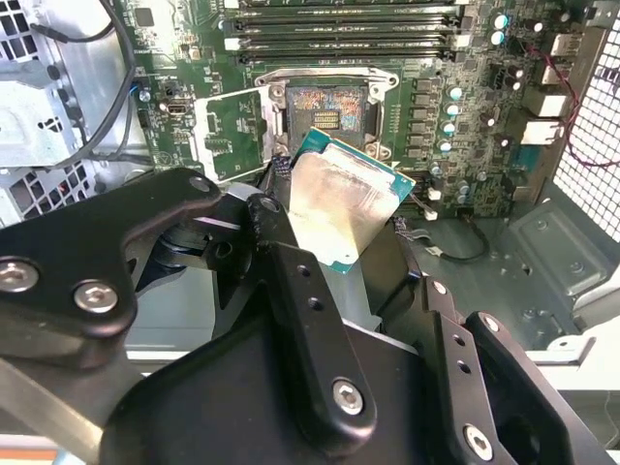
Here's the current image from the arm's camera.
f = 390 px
1. For this image, determine the depth of point column 617, row 229.
0.22 m
2. Is the camera closer to point column 29, row 66 than to point column 69, row 78? True or false?
true
3. Find the distance between point column 553, row 253 and point column 305, row 238.
0.19 m
